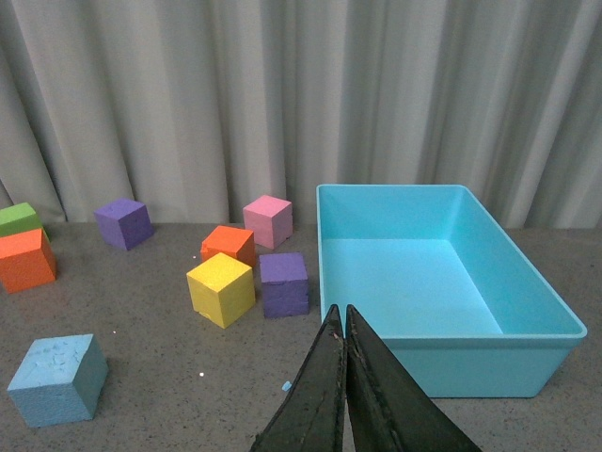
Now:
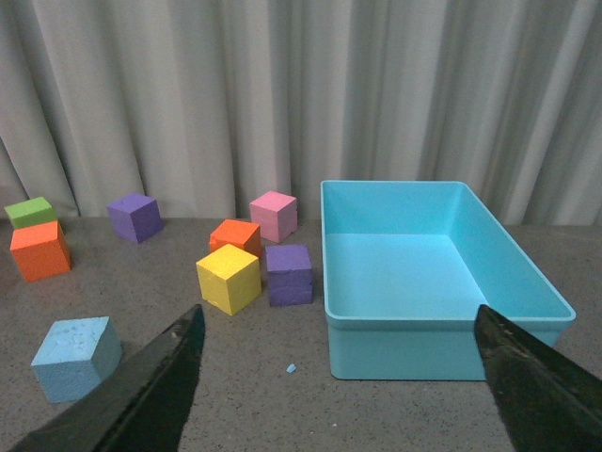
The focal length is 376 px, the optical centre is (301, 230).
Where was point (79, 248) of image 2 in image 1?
[65, 256]
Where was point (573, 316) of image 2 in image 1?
[584, 333]
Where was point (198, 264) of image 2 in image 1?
[189, 275]
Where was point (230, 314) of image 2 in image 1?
[223, 326]
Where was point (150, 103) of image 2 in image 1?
[138, 104]
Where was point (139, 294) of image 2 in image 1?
[128, 305]
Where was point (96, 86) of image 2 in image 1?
[81, 87]
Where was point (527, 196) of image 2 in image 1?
[528, 198]
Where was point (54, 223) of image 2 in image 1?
[38, 231]
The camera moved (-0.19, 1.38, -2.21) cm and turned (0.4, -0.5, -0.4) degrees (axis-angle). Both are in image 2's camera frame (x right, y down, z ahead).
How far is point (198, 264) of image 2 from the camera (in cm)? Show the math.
In image 1: (189, 275)
Lens distortion: small
Corrected for the turn = (189, 275) rotated by (-0.4, 0.5, 0.4) degrees = (192, 277)
Shift in y = 277 - 264 = 13 px
Pixels from centre = 277 - 230 = 47 px
Depth = (focal length * move down - pixels from centre * move ahead) / shift = (376 * 1.38 - 47 * (-2.21)) / 13 = (518.88 - (-103.87)) / 13 = 622.75 / 13 = 47.9 cm
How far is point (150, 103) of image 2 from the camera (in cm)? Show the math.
In image 1: (138, 104)
Lens distortion: small
Corrected for the turn = (138, 104) rotated by (-0.4, 0.5, 0.4) degrees = (143, 106)
Shift in x = 143 - 150 = -7 px, too small to triangulate
Depth by eye ≈ 64.6 cm
